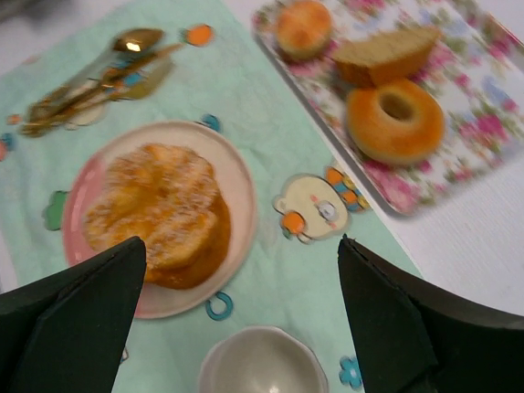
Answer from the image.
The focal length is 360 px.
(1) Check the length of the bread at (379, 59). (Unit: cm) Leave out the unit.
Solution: 9.6
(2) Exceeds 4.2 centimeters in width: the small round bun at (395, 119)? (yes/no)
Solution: Yes
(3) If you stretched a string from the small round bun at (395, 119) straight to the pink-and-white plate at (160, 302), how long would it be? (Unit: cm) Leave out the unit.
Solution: 28.3
